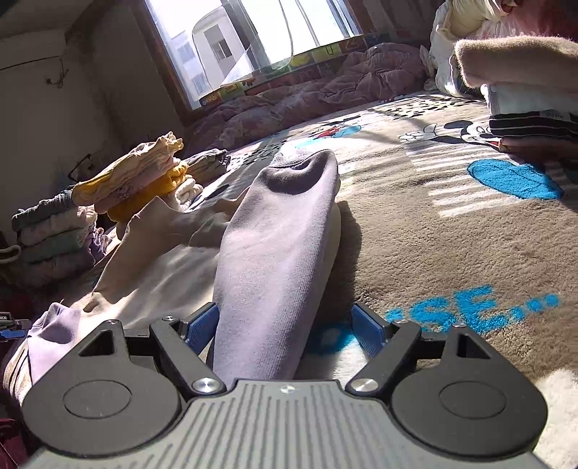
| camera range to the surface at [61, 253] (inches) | 18.6 |
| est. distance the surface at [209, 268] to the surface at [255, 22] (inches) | 74.4 |
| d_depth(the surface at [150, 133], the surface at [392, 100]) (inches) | 37.6 |
